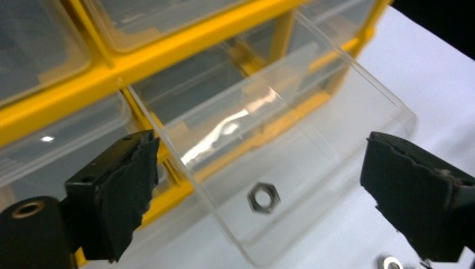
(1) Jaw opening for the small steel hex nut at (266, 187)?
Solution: about 23 millimetres
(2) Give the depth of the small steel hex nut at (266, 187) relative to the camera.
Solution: about 177 millimetres
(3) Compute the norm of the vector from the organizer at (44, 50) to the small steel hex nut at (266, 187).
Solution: about 146 millimetres
